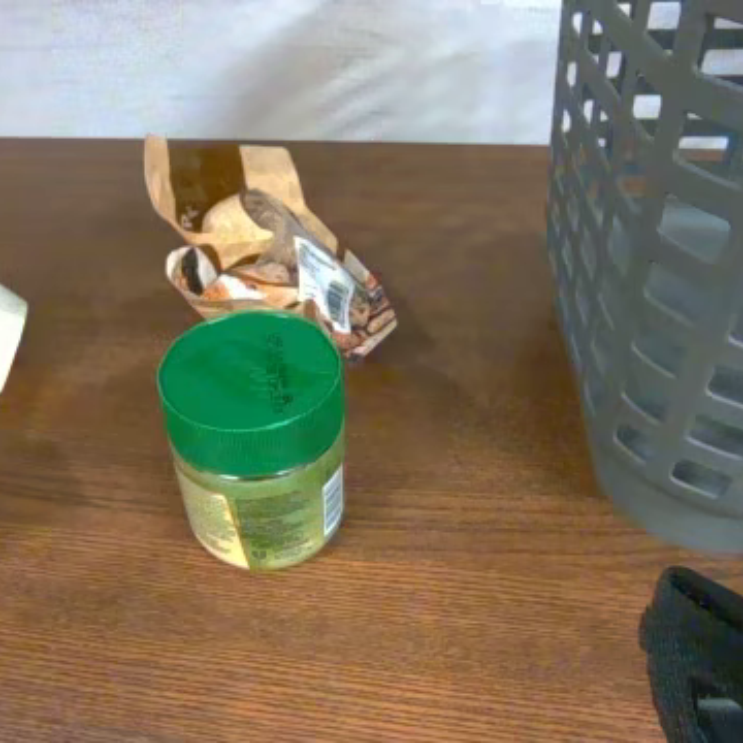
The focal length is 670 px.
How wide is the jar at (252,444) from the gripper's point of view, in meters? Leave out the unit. 0.061
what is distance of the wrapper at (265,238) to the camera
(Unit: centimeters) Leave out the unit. 38.3
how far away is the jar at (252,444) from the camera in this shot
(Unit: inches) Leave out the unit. 8.6
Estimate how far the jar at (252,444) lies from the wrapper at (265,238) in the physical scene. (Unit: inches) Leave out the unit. 7.6
